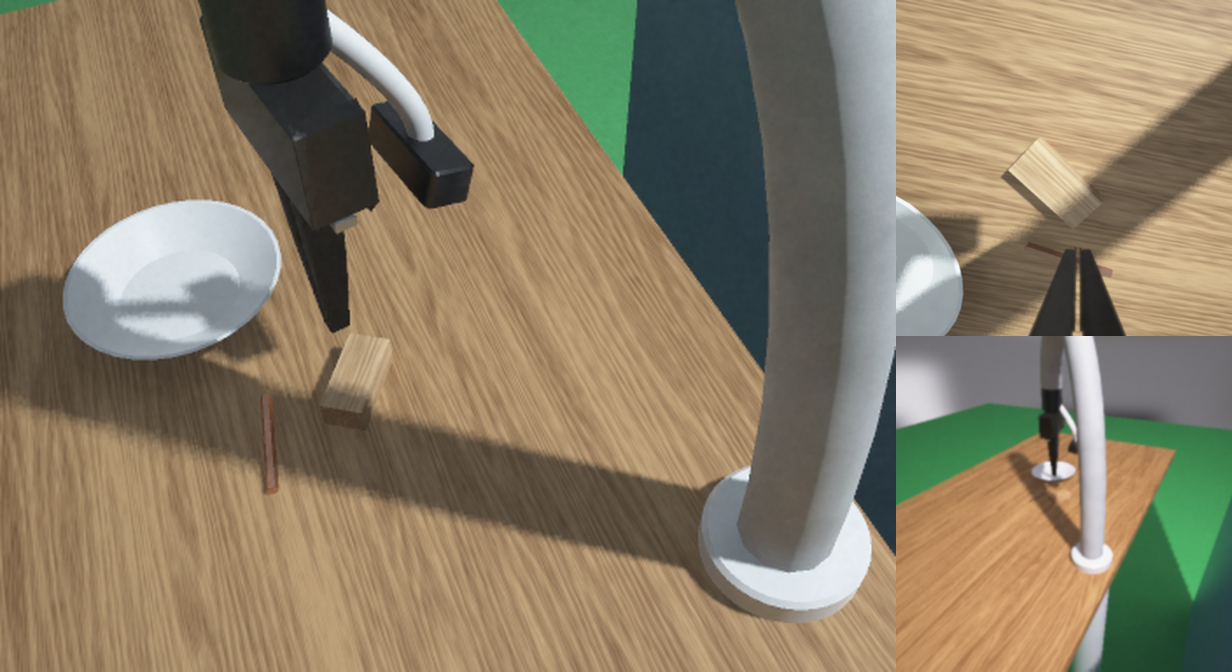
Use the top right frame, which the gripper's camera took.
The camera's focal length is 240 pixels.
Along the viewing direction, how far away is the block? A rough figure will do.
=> 16 cm.
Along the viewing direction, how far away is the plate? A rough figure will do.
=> 20 cm.
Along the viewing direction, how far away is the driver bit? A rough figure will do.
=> 19 cm.
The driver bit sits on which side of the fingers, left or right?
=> Left.
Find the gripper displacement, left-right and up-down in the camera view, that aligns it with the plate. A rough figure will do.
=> 15 cm to the left, 7 cm down.
